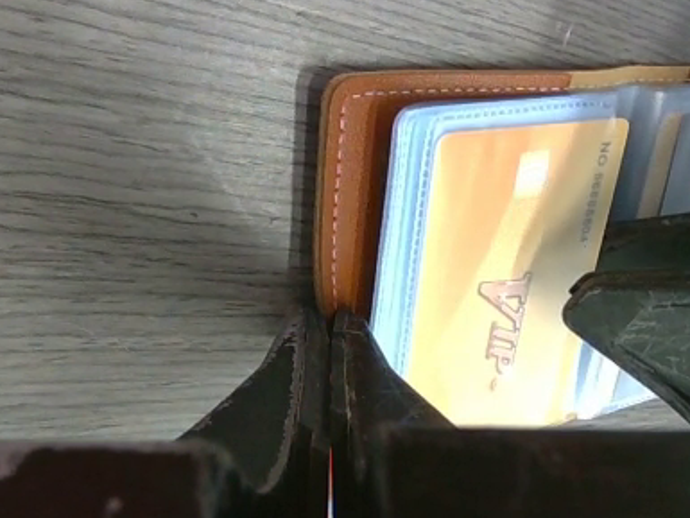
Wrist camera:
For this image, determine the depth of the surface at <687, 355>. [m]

0.145 meters

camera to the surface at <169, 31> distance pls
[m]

0.115 meters

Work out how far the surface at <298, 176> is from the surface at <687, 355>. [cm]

8.8 centimeters

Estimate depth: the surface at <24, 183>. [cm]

11.5 centimeters

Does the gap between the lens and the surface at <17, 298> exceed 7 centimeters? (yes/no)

yes

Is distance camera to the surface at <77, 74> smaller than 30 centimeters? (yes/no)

yes

